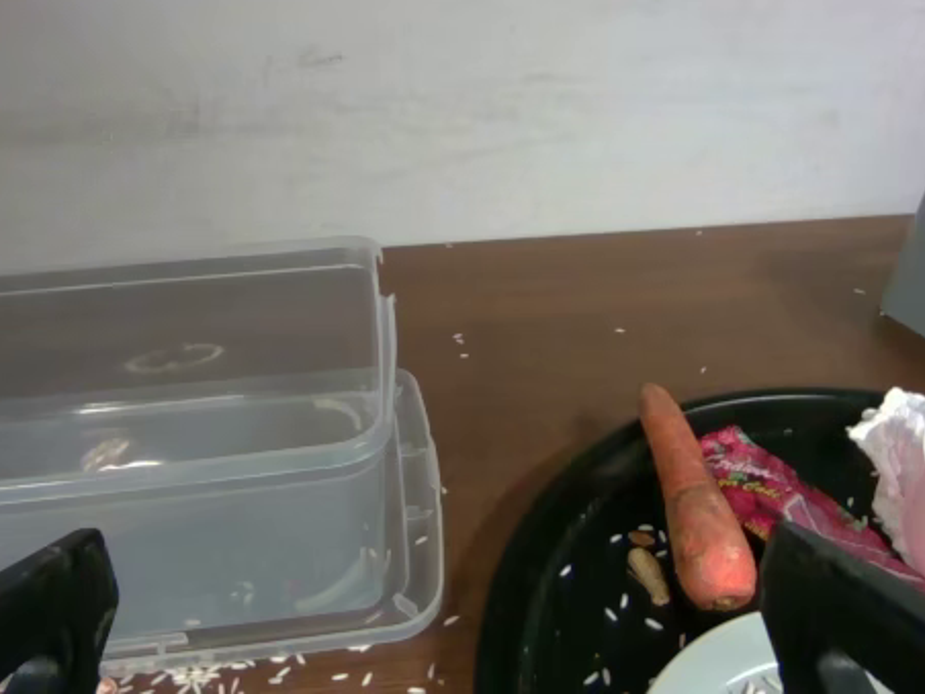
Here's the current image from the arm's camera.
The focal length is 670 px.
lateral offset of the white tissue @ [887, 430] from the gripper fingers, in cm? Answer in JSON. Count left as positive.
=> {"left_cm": -20.3}
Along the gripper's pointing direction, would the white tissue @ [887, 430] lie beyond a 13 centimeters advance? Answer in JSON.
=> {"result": true}
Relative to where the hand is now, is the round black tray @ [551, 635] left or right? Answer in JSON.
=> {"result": "right"}
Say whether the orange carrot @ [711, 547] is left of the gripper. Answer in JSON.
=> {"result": false}
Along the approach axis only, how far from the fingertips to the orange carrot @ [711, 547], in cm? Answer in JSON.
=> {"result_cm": 13.2}
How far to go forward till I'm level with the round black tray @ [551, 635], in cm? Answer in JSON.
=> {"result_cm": 11.4}
